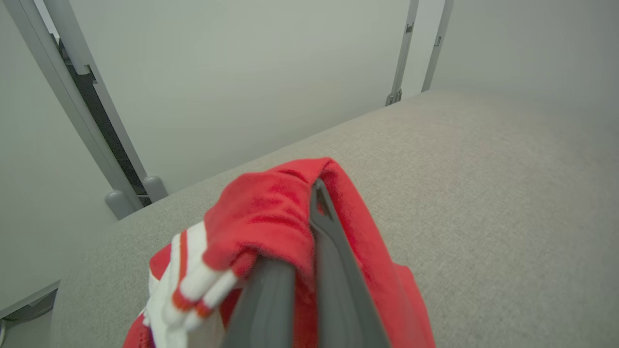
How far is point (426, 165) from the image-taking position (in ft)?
1.23

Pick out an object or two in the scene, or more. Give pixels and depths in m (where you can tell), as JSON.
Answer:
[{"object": "seat", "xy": [483, 193], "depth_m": 0.321}, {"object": "clothing", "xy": [271, 217]}]

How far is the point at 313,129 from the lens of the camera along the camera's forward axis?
88.7 centimetres

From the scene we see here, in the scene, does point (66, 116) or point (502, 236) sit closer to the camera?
point (502, 236)

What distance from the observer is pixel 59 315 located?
0.23 meters

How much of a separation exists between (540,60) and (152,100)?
106.2 cm

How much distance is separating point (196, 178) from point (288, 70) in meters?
0.41

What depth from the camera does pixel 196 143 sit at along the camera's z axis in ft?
2.00

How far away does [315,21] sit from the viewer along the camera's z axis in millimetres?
664

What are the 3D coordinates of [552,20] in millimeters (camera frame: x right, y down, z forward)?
(688, -426, 608)

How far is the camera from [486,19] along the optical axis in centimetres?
73.6

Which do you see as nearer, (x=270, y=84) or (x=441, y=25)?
(x=270, y=84)

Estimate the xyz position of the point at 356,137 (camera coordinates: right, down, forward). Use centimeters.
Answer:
(9.5, -6.7, 46.1)

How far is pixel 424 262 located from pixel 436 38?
981 millimetres

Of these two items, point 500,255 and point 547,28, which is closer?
point 500,255

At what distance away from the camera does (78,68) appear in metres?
0.40

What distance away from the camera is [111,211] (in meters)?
0.54

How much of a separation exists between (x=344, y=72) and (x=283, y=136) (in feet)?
1.05
